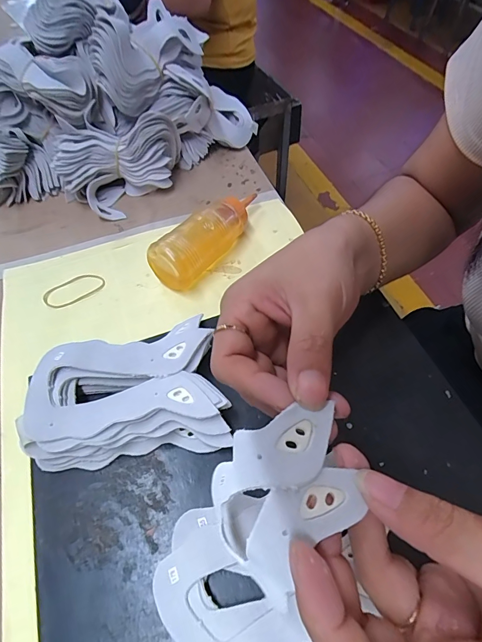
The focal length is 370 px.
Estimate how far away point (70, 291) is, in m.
0.373
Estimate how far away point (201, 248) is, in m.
0.359
